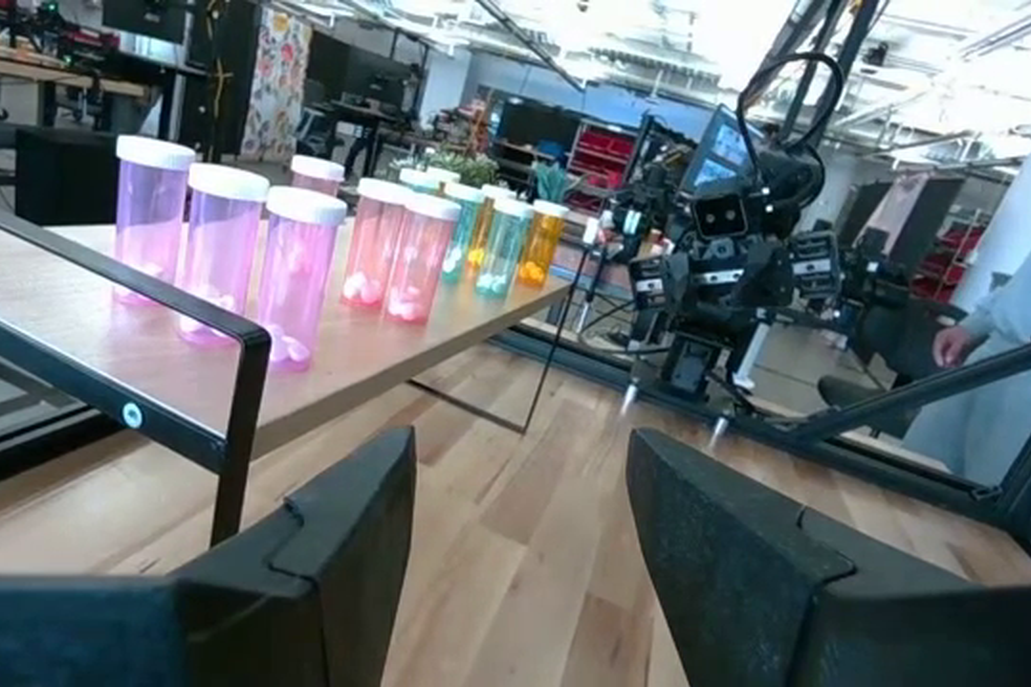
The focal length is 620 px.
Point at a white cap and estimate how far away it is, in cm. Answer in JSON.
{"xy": [148, 152], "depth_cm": 22.9}
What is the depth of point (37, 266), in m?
0.25
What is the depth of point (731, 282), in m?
0.67
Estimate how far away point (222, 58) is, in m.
4.51
